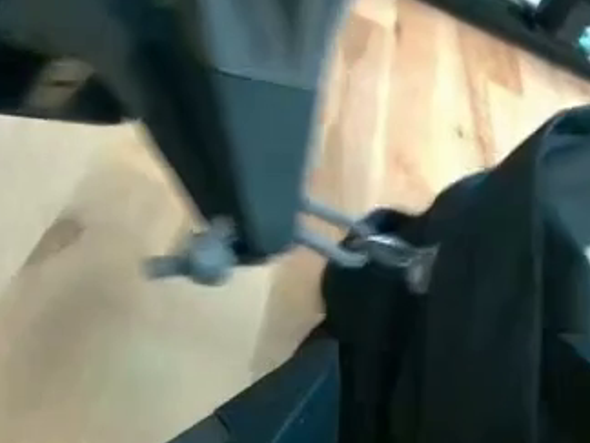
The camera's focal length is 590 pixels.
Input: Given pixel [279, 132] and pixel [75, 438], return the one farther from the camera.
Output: pixel [75, 438]
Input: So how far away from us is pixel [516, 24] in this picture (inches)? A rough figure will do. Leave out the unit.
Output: 23
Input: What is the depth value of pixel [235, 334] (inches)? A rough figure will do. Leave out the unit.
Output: 9
